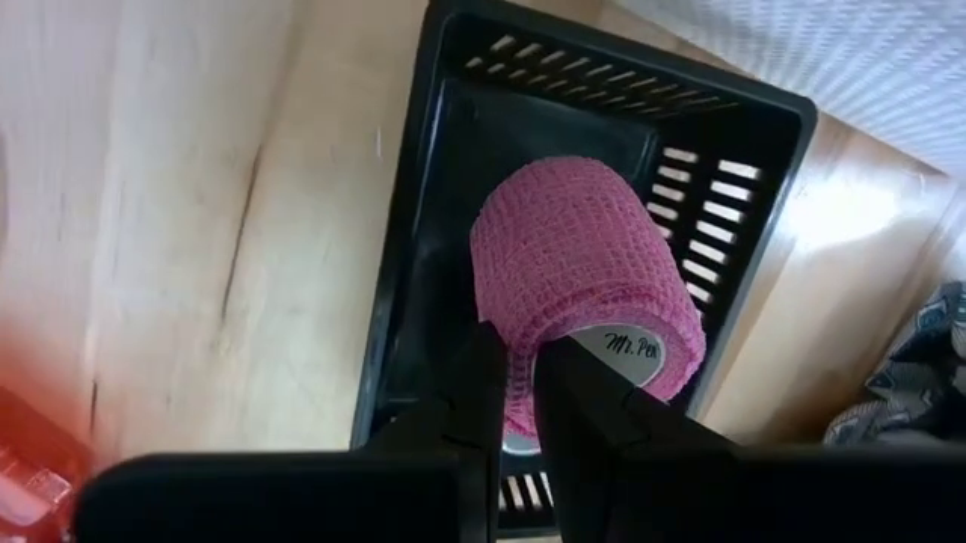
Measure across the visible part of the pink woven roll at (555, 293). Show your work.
True size ~ 4.3 cm
Edge pixels: (479, 315), (672, 260)
Size in pixels = sqrt((672 - 479)**2 + (315 - 260)**2) = 201 px
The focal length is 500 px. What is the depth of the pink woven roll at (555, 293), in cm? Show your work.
Distance from the camera = focal length * true size / size in pixels = 500 * 4.3 / 201 = 10.7 cm
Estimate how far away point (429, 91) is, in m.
0.11
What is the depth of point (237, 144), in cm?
15.4
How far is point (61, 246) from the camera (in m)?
0.15
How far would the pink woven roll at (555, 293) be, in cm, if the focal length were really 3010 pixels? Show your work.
Distance from the camera = focal length * true size / size in pixels = 3010 * 4.3 / 201 = 64.4 cm
